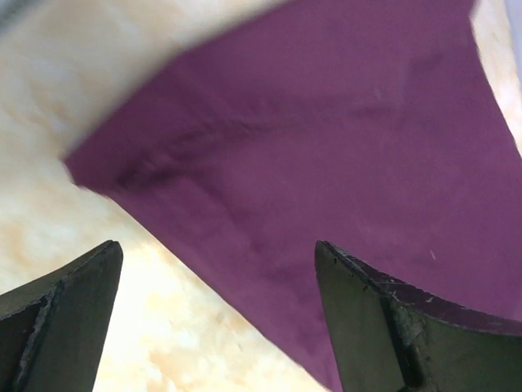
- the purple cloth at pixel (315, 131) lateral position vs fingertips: right by 7.2 cm
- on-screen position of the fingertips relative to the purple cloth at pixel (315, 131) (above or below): below
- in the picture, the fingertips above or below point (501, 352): above
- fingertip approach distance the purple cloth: 12.2 cm
